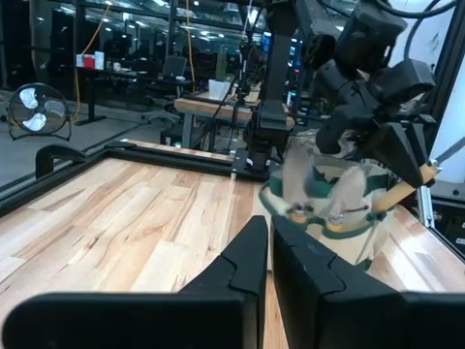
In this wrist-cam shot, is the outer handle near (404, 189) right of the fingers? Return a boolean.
True

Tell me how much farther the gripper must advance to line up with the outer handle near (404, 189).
22.5 centimetres.

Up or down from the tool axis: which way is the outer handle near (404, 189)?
Down.

